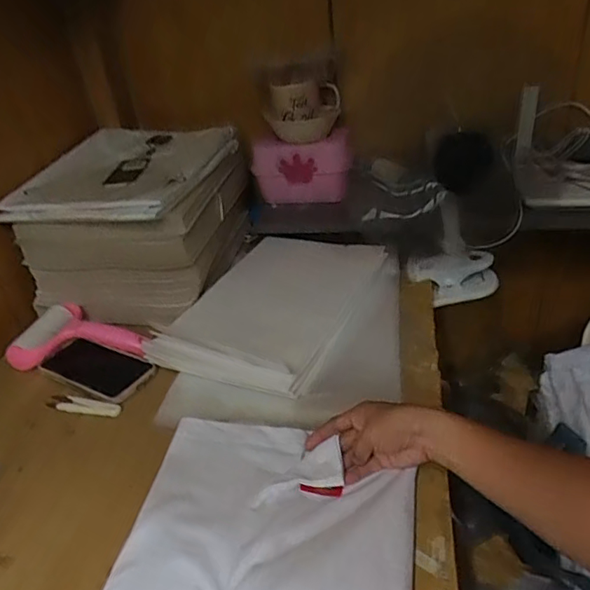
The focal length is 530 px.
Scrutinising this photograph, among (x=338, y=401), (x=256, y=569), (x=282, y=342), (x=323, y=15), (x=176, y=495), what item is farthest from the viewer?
(x=323, y=15)

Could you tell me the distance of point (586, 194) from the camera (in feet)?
2.642

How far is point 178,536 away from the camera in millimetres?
477

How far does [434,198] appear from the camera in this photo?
0.713 meters

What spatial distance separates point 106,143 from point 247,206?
0.884ft

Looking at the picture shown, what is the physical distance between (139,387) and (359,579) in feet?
1.231

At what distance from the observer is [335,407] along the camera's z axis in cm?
61.8

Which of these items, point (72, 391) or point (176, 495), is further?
point (72, 391)

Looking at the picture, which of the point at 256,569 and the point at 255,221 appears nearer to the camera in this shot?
the point at 256,569

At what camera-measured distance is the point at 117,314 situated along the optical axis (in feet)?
2.658

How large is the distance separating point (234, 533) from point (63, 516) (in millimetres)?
183

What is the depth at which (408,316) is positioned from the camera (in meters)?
0.735

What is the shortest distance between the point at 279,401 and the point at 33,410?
0.312 meters

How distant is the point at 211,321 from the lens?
70.7 cm

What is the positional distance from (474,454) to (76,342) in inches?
21.96

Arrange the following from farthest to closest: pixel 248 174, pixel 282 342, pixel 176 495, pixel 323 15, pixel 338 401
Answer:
pixel 248 174 → pixel 323 15 → pixel 282 342 → pixel 338 401 → pixel 176 495

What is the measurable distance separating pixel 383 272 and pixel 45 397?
1.663 feet

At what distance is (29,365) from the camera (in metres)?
0.720

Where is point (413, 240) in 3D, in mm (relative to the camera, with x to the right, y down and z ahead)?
(192, -88, 860)

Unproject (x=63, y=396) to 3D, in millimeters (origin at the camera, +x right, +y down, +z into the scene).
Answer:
(-293, 129, 671)

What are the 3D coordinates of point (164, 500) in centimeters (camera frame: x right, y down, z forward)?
(-12.7, 20.0, 51.5)

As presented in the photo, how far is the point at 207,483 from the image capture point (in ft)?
1.723

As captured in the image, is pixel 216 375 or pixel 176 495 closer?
pixel 176 495
